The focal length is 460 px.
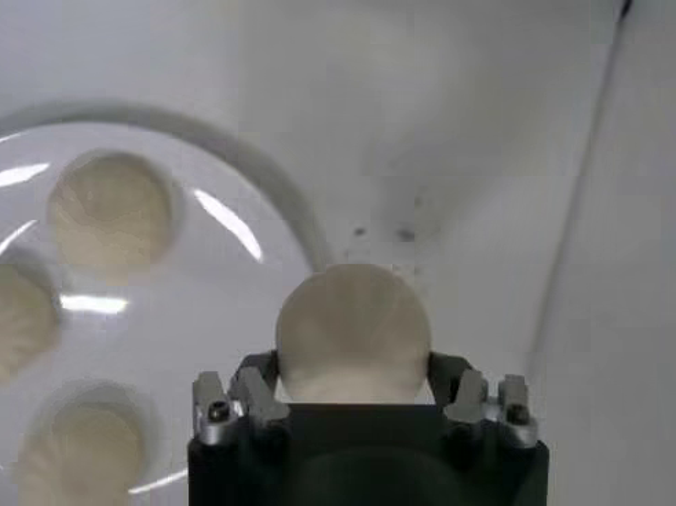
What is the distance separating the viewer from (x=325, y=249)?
14.98 inches

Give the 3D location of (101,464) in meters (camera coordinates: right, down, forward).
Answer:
(-0.164, 0.146, 0.310)

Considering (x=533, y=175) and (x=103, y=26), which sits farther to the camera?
(x=533, y=175)

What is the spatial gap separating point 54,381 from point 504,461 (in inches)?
12.53

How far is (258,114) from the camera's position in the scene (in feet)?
1.197

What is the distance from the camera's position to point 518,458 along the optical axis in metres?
0.143

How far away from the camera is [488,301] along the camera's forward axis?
1.367 ft

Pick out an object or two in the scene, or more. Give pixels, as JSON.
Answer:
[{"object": "bun", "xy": [353, 337]}]

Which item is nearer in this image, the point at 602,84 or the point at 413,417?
the point at 413,417

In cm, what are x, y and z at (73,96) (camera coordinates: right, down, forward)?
(-19.5, -11.5, 33.3)

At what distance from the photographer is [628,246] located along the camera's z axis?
357mm

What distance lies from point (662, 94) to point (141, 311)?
447 millimetres

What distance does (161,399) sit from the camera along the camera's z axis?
0.343 meters

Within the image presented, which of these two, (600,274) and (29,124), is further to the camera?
(600,274)

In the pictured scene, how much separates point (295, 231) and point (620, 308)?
10.15 inches

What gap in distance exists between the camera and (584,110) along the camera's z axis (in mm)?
436

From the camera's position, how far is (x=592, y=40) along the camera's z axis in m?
0.437

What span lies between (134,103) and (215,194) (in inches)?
3.69
